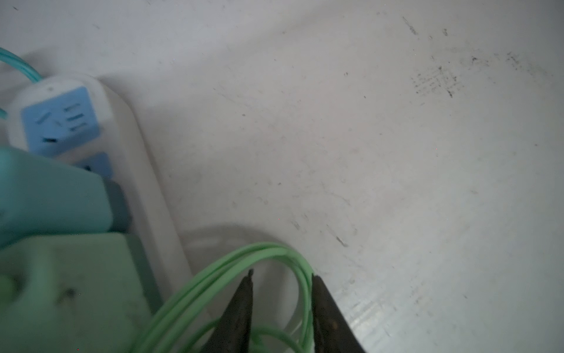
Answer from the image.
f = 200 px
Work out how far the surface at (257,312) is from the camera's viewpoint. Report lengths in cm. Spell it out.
Eleven centimetres

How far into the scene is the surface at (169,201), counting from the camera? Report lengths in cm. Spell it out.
Thirteen centimetres

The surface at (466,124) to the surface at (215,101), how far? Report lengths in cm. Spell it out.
Twenty centimetres

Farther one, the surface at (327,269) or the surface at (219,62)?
The surface at (219,62)

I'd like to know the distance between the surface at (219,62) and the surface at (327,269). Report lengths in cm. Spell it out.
Sixteen centimetres

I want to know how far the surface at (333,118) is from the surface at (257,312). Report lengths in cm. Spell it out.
Thirteen centimetres

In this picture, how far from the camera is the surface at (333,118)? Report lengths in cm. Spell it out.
Fifteen centimetres

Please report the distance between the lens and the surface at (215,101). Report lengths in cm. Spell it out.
Fifteen centimetres

